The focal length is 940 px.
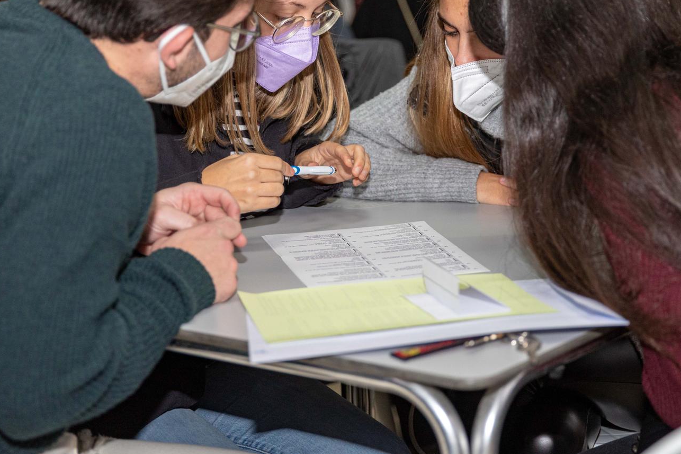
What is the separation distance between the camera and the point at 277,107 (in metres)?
1.65

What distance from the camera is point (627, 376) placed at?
1551mm

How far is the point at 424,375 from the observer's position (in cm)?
91

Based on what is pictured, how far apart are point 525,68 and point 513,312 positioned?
271 mm

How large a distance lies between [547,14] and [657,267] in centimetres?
31

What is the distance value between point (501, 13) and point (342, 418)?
0.66m

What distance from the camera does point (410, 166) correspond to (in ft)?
5.47

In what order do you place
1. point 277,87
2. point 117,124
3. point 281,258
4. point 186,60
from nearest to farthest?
point 117,124 → point 186,60 → point 281,258 → point 277,87

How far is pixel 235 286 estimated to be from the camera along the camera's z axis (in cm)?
111

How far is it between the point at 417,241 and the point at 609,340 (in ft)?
1.29

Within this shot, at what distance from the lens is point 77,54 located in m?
0.92

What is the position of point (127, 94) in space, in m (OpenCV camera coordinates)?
(-0.21, -0.13, 0.92)

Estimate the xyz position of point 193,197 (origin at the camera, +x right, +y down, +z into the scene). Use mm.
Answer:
(-201, -41, 1292)

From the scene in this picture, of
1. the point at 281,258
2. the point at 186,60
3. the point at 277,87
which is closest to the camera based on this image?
the point at 186,60

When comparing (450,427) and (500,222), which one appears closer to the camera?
(450,427)

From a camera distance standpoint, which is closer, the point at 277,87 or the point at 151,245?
the point at 151,245

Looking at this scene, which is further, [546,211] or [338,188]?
[338,188]

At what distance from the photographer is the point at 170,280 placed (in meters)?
1.04

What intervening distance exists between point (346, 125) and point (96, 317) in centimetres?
92

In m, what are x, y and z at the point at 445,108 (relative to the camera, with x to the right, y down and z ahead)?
(0.19, -0.22, 1.70)

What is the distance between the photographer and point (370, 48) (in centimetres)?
241

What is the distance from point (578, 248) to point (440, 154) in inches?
30.3

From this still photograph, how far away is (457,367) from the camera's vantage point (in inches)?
36.1
